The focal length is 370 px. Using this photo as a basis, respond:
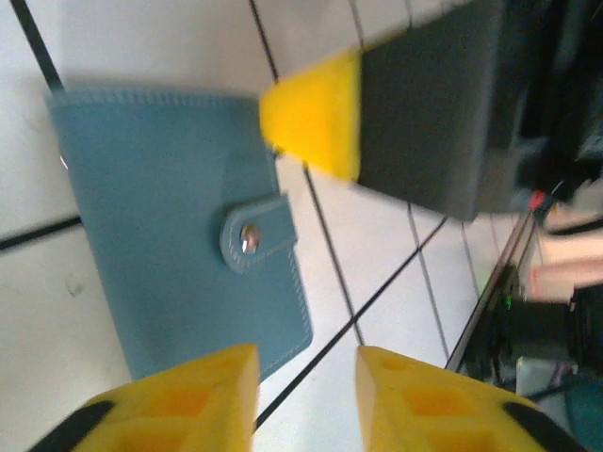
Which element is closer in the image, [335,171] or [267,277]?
[335,171]

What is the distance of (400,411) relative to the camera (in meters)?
0.061

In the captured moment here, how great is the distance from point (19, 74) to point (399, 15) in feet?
0.937

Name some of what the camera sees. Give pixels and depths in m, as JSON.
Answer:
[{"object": "table", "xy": [377, 254], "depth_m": 0.235}]

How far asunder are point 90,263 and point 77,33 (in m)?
0.072

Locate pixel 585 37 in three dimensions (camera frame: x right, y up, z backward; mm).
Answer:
(73, 49, -94)

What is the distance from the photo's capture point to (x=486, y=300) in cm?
38.7

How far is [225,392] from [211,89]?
0.398ft

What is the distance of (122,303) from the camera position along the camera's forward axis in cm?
11.2

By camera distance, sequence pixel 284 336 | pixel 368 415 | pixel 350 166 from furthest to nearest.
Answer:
pixel 284 336 > pixel 350 166 > pixel 368 415

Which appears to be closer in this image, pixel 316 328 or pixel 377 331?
pixel 316 328

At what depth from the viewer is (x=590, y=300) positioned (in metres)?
0.330

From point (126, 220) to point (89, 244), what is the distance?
1.3 cm

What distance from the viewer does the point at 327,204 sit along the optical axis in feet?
0.665

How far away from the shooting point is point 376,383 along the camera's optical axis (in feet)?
0.231

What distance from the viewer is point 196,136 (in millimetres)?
128

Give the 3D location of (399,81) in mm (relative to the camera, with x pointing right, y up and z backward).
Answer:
(24, 36, -92)

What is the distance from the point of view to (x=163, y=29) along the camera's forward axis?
139 millimetres
